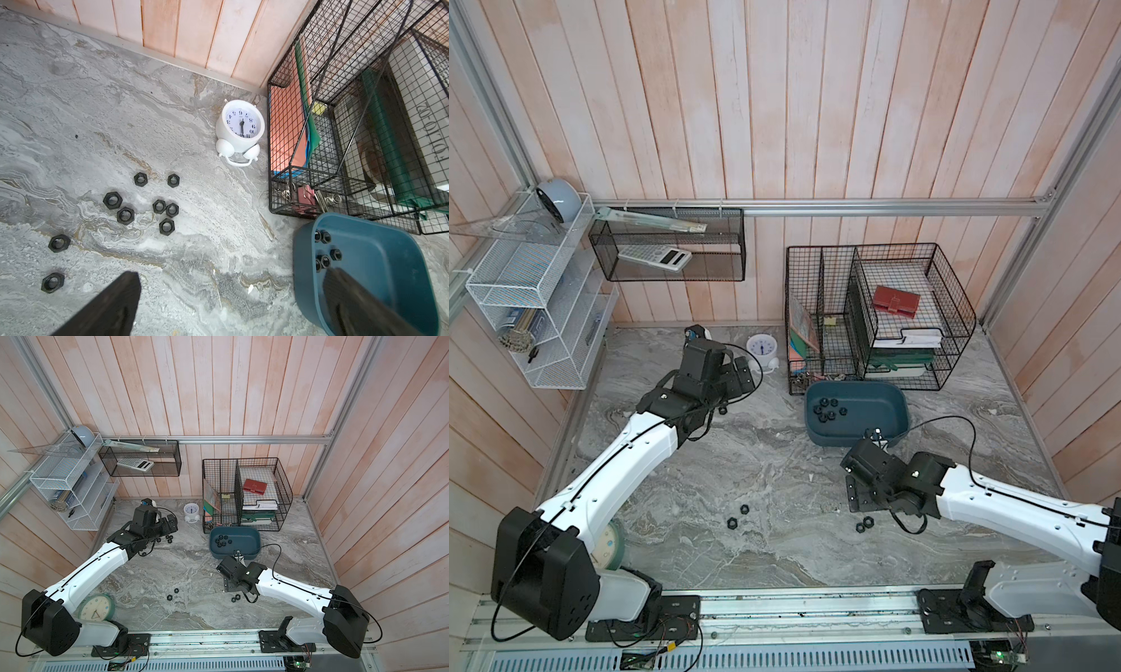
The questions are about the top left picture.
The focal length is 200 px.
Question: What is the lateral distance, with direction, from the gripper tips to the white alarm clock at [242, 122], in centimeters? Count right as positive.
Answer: +2.0

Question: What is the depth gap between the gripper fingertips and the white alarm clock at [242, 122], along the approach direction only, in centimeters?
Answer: 29.7

